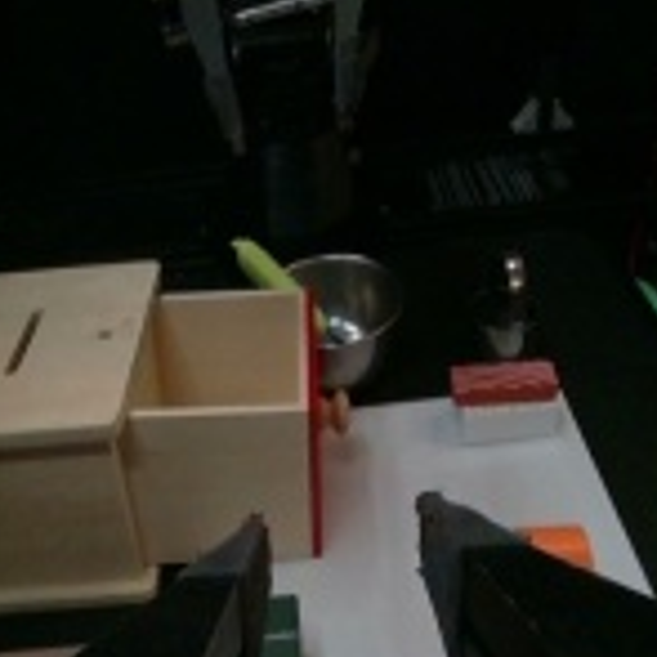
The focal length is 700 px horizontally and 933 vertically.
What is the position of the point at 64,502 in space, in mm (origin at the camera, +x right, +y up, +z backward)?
(-153, -76, -402)

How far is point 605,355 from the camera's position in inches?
21.91

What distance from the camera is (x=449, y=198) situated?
0.779 metres

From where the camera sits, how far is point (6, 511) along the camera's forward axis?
40.3 cm

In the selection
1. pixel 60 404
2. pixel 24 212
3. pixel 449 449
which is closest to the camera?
pixel 60 404

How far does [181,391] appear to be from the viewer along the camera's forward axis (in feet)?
1.662

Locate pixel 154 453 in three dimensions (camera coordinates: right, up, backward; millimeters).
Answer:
(-101, -55, -403)

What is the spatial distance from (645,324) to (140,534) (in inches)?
16.64

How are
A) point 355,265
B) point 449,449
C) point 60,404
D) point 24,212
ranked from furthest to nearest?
1. point 24,212
2. point 355,265
3. point 449,449
4. point 60,404

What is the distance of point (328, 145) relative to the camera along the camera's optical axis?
27.39 inches

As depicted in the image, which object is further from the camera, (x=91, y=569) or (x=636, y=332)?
(x=636, y=332)

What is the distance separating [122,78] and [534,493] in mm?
624

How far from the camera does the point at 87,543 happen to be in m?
0.413

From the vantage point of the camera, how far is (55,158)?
881 millimetres

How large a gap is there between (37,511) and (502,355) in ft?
1.139

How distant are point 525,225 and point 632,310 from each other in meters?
0.149

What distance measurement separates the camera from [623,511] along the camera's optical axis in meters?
0.443

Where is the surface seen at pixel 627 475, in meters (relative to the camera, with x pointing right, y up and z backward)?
(0.202, -0.075, -0.464)

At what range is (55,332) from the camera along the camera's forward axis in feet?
1.461

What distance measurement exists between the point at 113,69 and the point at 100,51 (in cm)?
2.0

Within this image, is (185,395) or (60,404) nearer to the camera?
(60,404)

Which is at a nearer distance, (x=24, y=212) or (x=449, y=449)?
(x=449, y=449)

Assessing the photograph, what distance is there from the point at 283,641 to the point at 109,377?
0.156m
